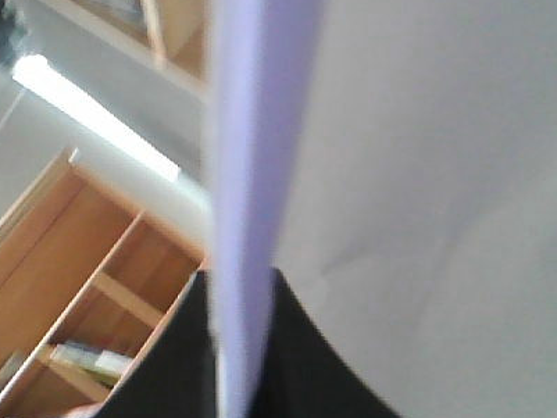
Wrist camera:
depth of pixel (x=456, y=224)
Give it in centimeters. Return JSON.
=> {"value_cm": 54.9}
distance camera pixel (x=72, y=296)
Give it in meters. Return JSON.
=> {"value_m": 1.821}
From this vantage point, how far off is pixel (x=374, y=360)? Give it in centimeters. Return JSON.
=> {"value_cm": 68.6}
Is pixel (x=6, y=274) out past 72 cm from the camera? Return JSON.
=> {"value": true}
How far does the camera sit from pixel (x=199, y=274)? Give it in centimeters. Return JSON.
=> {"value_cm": 11.7}
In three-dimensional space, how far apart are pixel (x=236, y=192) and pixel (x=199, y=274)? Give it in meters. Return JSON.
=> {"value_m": 0.031}
